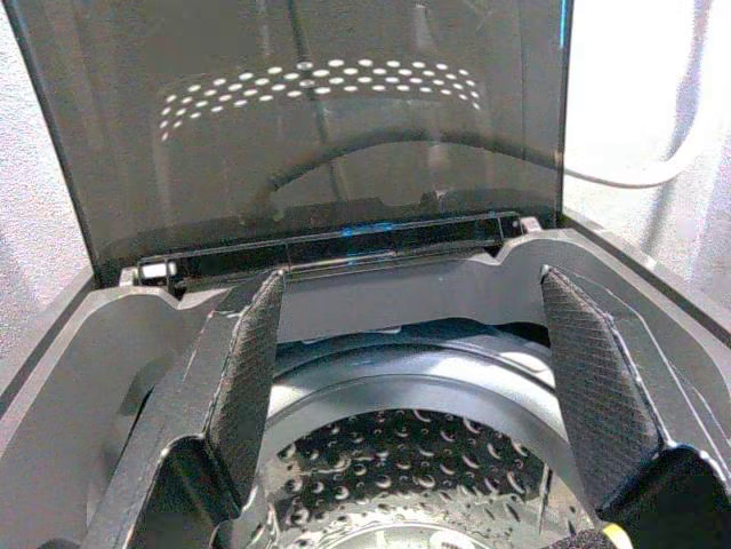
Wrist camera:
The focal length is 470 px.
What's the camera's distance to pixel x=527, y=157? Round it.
0.42 m
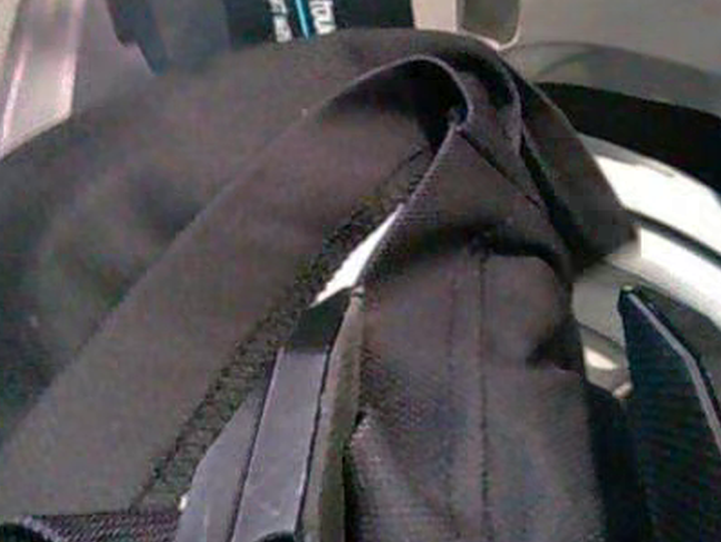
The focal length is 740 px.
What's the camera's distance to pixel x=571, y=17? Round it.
0.28 m
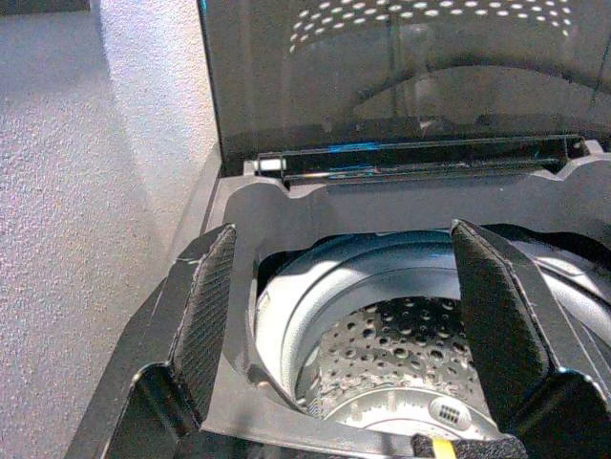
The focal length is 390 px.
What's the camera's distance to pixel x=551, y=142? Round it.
0.40 m
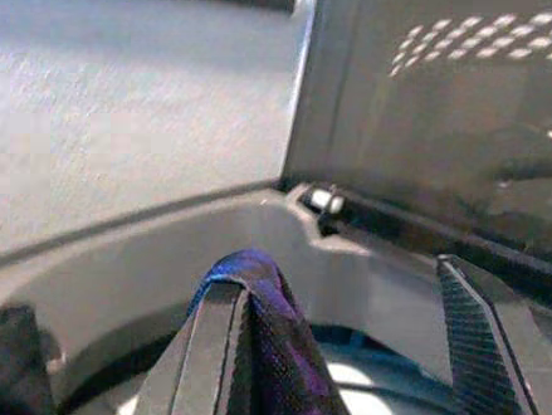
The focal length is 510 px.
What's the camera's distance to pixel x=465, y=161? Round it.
0.33 m
